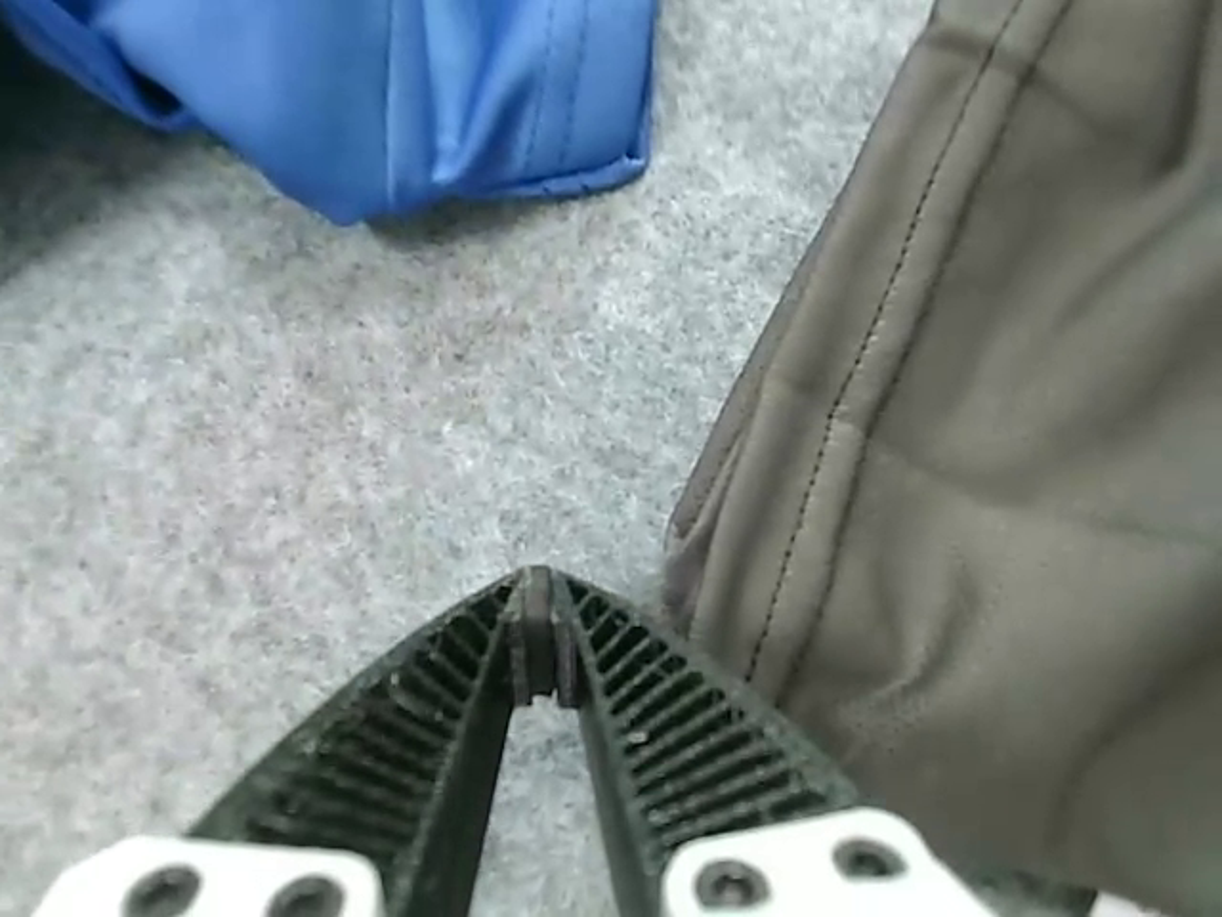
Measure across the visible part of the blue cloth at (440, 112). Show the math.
Actual size ≈ 8.8 cm
Opposite edges: (123, 112), (650, 112)
Size in the image = 650 - 123 = 527 px
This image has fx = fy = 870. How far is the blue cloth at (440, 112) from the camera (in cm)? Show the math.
Distance = focal length · actual size / size in the image = 870 · 8.8 / 527 = 14.5 cm
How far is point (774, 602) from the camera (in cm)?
12.5
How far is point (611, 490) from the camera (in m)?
0.142
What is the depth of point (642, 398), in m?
0.143
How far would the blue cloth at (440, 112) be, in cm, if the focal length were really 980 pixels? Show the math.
Distance = focal length · actual size / size in the image = 980 · 8.8 / 527 = 16.4 cm
